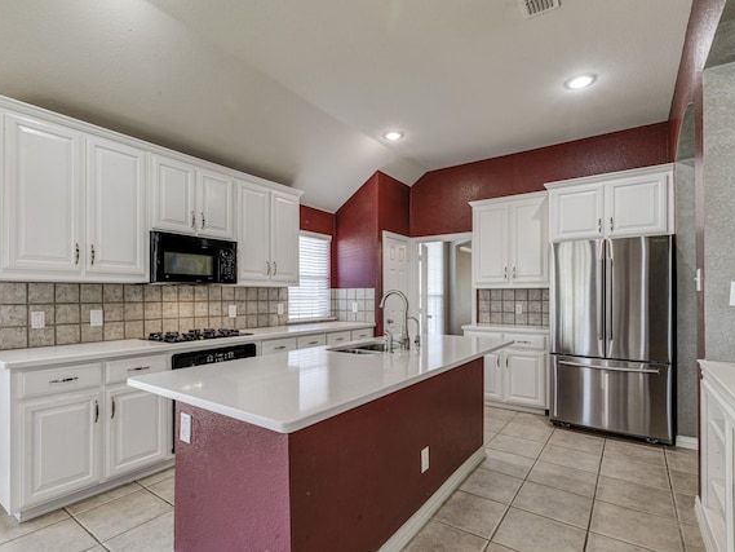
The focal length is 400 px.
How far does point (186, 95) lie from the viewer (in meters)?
2.92

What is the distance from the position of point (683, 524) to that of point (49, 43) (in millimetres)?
4444

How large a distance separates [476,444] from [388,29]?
9.45 feet

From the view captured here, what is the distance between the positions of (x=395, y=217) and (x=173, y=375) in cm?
383

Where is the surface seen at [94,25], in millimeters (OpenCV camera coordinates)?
(-1560, -1434, 2265)

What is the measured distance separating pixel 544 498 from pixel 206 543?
6.45 ft

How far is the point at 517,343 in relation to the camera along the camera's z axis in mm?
4195

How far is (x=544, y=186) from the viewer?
4.26 meters

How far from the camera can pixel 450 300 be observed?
23.2ft

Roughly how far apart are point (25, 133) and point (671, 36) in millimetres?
4024

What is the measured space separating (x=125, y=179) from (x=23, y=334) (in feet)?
3.95

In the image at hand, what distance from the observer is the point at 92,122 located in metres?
2.82

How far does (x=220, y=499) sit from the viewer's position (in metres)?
1.63

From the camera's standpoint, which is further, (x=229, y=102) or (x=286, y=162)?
(x=286, y=162)

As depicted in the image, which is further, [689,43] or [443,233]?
[443,233]

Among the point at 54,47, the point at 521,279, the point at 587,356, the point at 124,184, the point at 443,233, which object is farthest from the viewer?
the point at 443,233

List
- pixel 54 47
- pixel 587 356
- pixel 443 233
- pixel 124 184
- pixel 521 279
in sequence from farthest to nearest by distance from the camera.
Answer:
pixel 443 233
pixel 521 279
pixel 587 356
pixel 124 184
pixel 54 47

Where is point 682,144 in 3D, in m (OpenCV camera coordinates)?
(2.35, -0.98, 3.06)

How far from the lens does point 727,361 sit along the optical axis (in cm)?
191

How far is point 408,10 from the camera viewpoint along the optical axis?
2360 mm

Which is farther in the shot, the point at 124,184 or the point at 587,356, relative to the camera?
the point at 587,356

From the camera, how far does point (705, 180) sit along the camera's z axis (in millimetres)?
1979

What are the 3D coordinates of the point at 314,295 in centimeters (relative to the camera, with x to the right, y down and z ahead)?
(-67, 24, 508)
